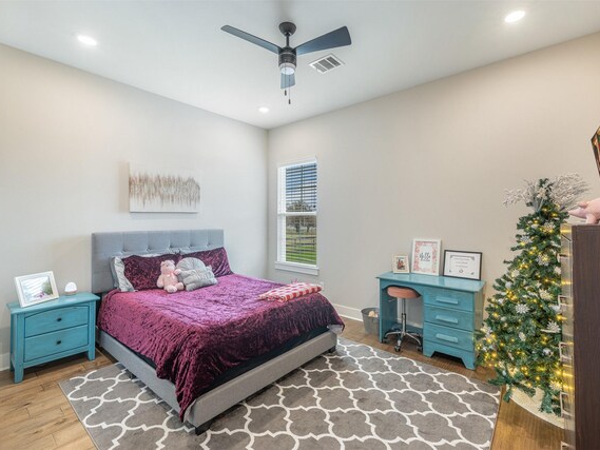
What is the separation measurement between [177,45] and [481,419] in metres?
3.80

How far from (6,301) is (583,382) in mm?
4016

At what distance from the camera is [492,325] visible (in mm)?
2253

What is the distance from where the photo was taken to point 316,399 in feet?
7.44

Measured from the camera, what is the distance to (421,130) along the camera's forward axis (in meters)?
3.39

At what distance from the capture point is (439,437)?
6.10 feet

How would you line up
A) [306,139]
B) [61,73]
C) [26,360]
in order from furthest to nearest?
[306,139]
[61,73]
[26,360]

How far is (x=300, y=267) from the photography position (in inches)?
183

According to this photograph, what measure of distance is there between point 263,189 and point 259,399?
11.1ft

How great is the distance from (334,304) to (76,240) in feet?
10.2

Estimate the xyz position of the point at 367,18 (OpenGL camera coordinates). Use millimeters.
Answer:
(523, 1588, -2290)

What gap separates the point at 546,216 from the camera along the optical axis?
207cm

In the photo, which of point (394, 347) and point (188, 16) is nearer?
point (188, 16)

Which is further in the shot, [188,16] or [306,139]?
[306,139]

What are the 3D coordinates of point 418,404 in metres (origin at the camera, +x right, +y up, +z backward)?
(0.88, -1.33, -2.19)

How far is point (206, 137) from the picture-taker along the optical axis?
4281 millimetres

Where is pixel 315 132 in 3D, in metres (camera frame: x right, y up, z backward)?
(0.24, 1.37, -4.43)

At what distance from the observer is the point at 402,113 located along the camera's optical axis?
139 inches

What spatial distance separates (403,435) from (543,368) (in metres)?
1.07

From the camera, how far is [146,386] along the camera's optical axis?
2.51 m

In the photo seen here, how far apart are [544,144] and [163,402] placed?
3843 mm

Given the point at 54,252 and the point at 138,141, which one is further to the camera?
the point at 138,141

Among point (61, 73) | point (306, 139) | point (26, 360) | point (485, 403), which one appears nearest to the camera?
point (485, 403)
